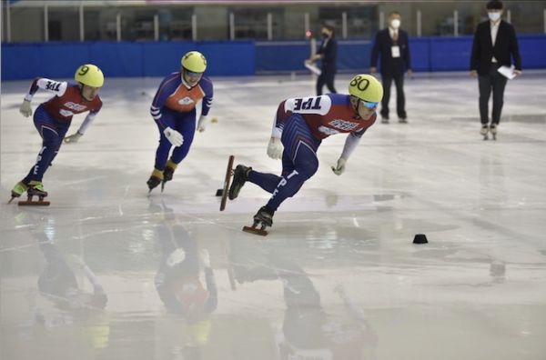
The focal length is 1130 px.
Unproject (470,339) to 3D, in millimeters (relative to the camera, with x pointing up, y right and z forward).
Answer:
(-720, 892, 5094)

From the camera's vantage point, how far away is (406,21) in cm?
3662

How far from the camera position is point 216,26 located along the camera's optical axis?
120 feet

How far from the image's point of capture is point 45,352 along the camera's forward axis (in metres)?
4.95

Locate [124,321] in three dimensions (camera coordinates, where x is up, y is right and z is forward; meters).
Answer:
(-0.69, -0.72, 5.50)

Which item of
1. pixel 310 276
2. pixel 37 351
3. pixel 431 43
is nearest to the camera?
pixel 37 351

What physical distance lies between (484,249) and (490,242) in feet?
0.88

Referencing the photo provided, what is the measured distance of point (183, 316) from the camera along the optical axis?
5598mm

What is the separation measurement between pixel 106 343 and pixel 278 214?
4.08 m

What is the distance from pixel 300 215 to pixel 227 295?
9.75 feet

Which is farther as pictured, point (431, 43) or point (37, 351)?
point (431, 43)

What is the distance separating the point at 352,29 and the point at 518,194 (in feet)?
88.5

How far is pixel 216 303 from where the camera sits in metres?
5.91

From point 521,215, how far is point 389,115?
9902 mm

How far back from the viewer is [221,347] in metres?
5.00

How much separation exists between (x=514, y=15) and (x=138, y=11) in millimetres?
11951

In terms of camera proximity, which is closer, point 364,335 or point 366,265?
point 364,335

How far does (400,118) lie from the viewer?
17.4m

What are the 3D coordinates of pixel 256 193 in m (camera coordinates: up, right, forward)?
(-0.12, -0.15, 10.30)

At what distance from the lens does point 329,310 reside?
224 inches

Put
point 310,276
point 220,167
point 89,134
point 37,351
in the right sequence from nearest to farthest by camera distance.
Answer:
1. point 37,351
2. point 310,276
3. point 220,167
4. point 89,134

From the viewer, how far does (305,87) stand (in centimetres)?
2656

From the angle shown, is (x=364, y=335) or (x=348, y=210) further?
(x=348, y=210)
